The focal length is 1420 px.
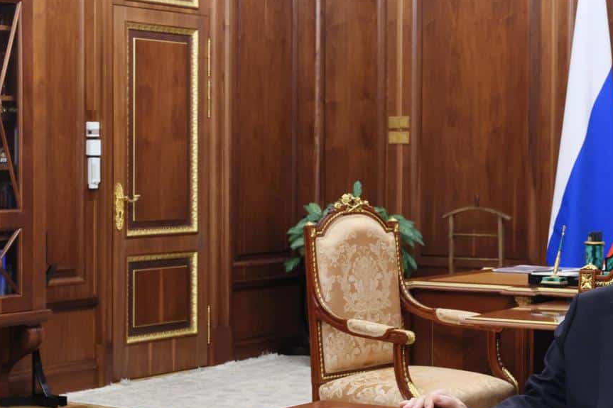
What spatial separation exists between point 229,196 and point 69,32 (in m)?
1.58

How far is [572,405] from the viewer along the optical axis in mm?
3120

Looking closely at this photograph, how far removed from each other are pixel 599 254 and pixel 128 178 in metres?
3.08

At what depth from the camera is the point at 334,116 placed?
29.5 ft

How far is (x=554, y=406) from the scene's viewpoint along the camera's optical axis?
124 inches

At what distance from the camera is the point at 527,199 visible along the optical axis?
837 cm

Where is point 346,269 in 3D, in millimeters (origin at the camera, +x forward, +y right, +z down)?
(5322, 150, 246)

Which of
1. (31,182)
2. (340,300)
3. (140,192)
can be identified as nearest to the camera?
(340,300)

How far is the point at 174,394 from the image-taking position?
23.8ft

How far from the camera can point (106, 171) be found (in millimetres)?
7564

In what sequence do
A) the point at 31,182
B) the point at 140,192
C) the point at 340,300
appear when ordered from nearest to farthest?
the point at 340,300 < the point at 31,182 < the point at 140,192

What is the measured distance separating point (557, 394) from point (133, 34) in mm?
4961

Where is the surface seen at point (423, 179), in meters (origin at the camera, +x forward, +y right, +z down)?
(8.70, 0.71, -0.15)

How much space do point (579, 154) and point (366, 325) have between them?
2.96m

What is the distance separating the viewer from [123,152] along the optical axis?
7.64m

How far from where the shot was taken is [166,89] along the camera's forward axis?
7938 millimetres

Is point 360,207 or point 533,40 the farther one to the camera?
point 533,40

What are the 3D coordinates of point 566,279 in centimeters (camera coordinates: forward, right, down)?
(552, 99, 29)

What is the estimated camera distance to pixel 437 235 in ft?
28.4

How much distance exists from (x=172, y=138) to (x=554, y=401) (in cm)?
507

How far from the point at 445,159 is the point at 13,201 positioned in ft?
10.2

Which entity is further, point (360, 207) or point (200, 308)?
point (200, 308)
